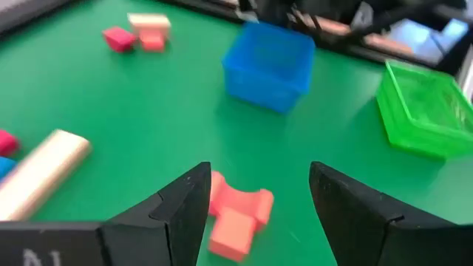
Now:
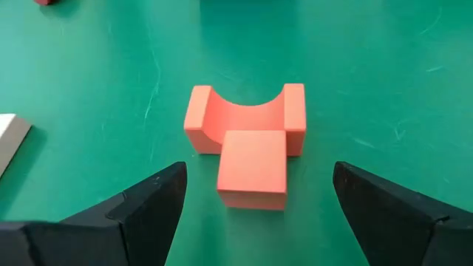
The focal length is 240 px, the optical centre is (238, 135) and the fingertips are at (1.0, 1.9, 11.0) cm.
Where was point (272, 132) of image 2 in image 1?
[247, 216]
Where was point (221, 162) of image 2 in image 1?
[216, 224]
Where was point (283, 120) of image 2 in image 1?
[255, 211]
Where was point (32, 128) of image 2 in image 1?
[90, 151]
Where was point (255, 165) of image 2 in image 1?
[235, 233]
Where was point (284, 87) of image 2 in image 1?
[260, 190]
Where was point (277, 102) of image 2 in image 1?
[255, 199]
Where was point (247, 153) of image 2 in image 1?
[233, 225]
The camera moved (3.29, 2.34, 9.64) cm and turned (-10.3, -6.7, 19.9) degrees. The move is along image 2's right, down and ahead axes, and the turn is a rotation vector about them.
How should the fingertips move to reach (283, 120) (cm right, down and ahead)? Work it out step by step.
In image 1: (255, 211)
Lens distortion: small
With the camera's turn undone = (255, 211) rotated by (10.3, 6.7, -19.9) degrees = (299, 153)
Parallax in y = 153 - 120 = 33 px
Pixels from centre = 153 - 135 = 18 px
Depth = (focal length * move down - pixels from centre * move ahead) / parallax = (240 * 2.34 - 18 * 9.64) / 33 = (561.6 - 173.52) / 33 = 388.08 / 33 = 11.8 cm
Right of the camera = (x - centre x) * depth / focal length = (283 - 238) * 11.8 / 240 = 2.2 cm
Down from the camera = (y - centre y) * depth / focal length = (120 - 135) * 11.8 / 240 = -0.7 cm
Offset = (right, down, depth) - fingertips = (2.2, -0.7, 11.8) - (1.0, 1.9, 11.0) = (1.2, -2.6, 0.8) cm
If I closed now, would that point be between the fingertips? no
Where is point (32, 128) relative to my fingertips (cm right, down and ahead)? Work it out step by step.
In image 1: (90, 151)
Lens distortion: small
With the camera's turn undone = (90, 151) rotated by (10.3, 6.7, -19.9) degrees = (133, 150)
Parallax in x = 133 - 32 = 101 px
Pixels from centre = 133 - 238 = -105 px
Depth = (focal length * move right - pixels from centre * move ahead) / parallax = (240 * 3.29 - (-105) * 9.64) / 101 = (789.6 - (-1012.2)) / 101 = 1801.8 / 101 = 17.8 cm
Right of the camera ~ -15.5 cm
Down from the camera ~ -0.5 cm
Offset = (right, down, depth) - fingertips = (-15.5, -0.5, 17.8) - (1.0, 1.9, 11.0) = (-16.5, -2.4, 6.8) cm
If I closed now, would that point be between the fingertips? no
